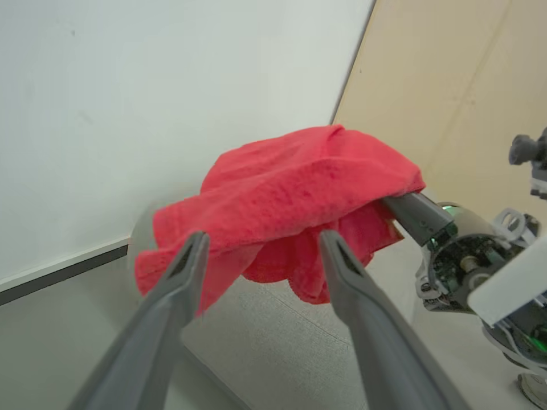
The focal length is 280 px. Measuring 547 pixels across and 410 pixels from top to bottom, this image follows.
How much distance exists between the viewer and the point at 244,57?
0.901 m

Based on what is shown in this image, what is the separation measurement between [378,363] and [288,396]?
0.438m

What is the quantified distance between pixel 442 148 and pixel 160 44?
118.1 cm

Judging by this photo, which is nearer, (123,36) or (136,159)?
(123,36)

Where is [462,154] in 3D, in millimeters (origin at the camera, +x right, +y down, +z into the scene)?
(783, -209, 1186)

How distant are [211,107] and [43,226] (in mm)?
565

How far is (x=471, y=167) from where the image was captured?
1.169 m

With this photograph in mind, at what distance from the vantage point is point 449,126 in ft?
3.952

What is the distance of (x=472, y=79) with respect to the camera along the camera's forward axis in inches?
42.91

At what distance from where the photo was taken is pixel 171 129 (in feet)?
2.601

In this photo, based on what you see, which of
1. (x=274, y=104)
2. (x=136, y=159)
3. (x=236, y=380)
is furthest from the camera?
(x=274, y=104)

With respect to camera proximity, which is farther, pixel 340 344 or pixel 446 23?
pixel 446 23

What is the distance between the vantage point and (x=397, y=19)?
1.263 metres

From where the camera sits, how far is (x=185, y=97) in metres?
0.782

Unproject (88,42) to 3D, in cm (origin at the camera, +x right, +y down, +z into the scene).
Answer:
(-36.9, -32.6, 53.1)

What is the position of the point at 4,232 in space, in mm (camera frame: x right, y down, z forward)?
(-570, 58, 537)

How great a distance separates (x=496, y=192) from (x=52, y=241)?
1.542 metres

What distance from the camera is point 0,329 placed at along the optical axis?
1.836ft

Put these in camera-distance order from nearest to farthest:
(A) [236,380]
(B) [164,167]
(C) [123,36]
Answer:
(A) [236,380], (C) [123,36], (B) [164,167]

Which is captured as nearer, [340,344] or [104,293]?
[340,344]

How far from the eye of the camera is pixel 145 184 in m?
0.793

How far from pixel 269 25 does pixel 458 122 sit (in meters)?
0.849

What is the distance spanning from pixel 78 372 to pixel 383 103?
155.4 centimetres
